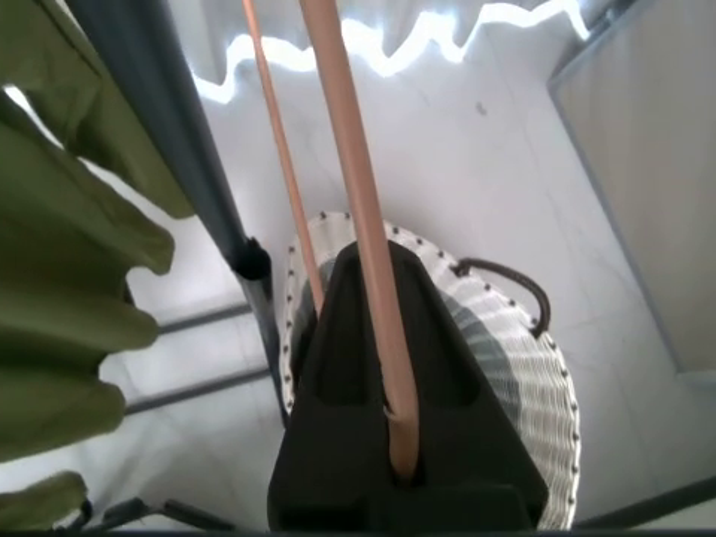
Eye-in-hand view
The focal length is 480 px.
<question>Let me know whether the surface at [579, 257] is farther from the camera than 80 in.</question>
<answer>Nope.</answer>
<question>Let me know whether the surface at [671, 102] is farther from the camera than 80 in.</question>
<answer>Nope.</answer>
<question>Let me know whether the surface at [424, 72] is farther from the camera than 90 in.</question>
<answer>Nope.</answer>
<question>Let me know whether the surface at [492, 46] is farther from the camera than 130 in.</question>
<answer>Nope.</answer>
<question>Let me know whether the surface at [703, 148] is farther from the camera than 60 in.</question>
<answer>Nope.</answer>
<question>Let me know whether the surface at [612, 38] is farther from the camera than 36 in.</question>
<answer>Yep.</answer>
